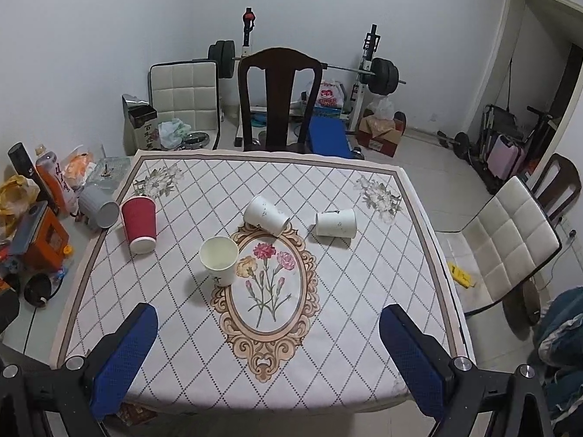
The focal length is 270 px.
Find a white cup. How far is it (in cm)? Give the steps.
Location: (220, 250)
Edge pixels: (215, 277), (221, 236)
Span in the image = sqrt((221 - 215)^2 + (277 - 236)^2) = 41 px
Physical span ≈ 7.9 cm
Depth = focal length * physical span / span in the image = 270 * 7.9 / 41 = 52.0 cm
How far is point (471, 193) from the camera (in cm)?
198.4
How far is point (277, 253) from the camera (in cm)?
59.2
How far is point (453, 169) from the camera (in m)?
2.216
